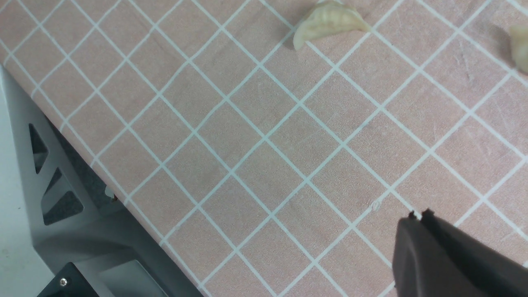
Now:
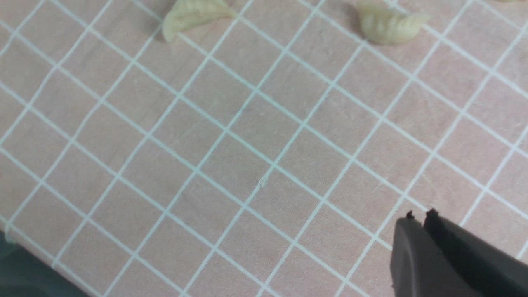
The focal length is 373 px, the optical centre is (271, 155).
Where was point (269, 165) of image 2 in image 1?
[384, 188]
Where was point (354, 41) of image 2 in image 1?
[501, 68]
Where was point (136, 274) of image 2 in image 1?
[235, 268]
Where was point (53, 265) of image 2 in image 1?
[161, 243]
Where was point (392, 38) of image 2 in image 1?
out of view
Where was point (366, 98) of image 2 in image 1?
[506, 133]
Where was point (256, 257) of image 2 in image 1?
[356, 281]
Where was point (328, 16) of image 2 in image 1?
[473, 39]
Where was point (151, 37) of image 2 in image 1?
[279, 43]
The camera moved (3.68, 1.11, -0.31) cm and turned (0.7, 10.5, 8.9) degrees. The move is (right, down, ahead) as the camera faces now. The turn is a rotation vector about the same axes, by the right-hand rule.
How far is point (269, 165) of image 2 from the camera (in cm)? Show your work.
Same point in image 1: (384, 188)
Lens distortion: small
Without the rotation = (384, 188) rotated by (-0.7, -10.5, -8.9) degrees = (317, 179)
Shift in x = 317 - 269 = 48 px
Pixels from centre = 317 - 271 = 46 px
Depth = (focal length × move right - pixels from centre × move ahead) / shift = (373 × 3.68 - 46 × (-0.31)) / 48 = (1372.64 - (-14.26)) / 48 = 1386.9 / 48 = 28.9 cm
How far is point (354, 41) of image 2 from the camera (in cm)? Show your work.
Same point in image 1: (501, 68)
Lens distortion: small
Without the rotation = (501, 68) rotated by (-0.7, -10.5, -8.9) degrees = (401, 53)
Shift in x = 401 - 354 = 47 px
Pixels from centre = 401 - 271 = 130 px
Depth = (focal length × move right - pixels from centre × move ahead) / shift = (373 × 3.68 - 130 × (-0.31)) / 47 = (1372.64 - (-40.3)) / 47 = 1412.94 / 47 = 30.1 cm
